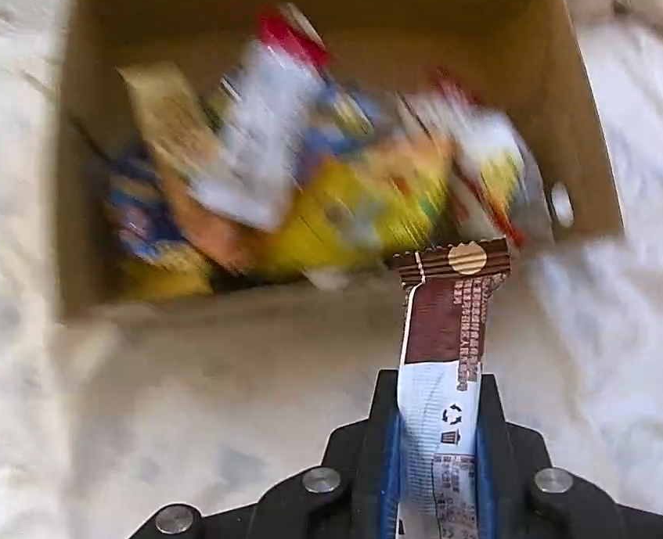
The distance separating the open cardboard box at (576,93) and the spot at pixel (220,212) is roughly 0.212 m.
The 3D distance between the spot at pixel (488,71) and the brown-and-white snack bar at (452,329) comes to 0.295 m.
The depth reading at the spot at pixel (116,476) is 0.217 m.
